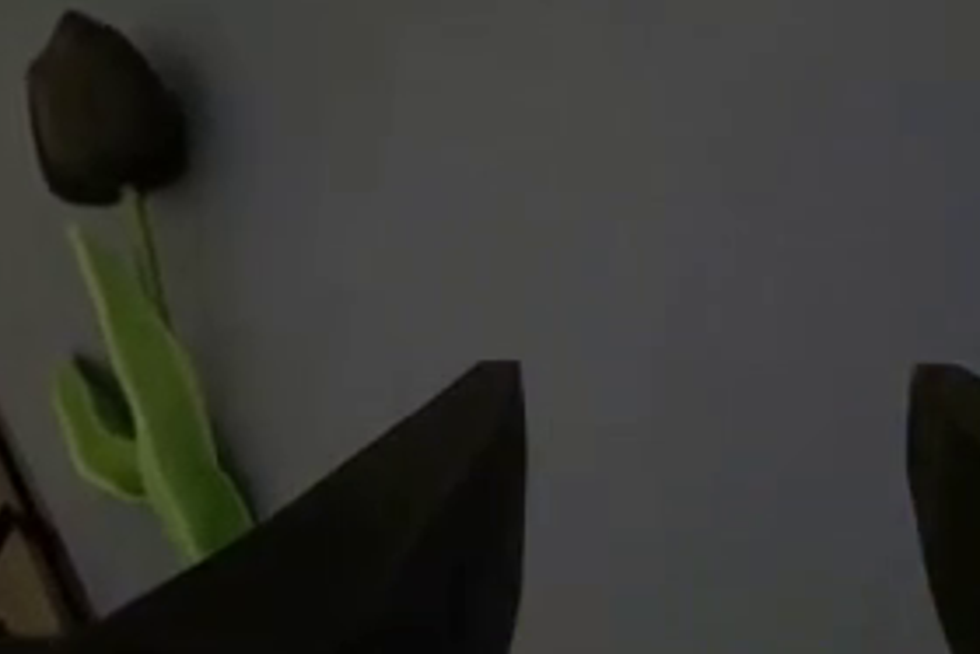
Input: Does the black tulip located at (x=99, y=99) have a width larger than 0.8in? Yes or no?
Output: yes
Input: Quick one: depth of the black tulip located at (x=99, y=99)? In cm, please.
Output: 26.9cm
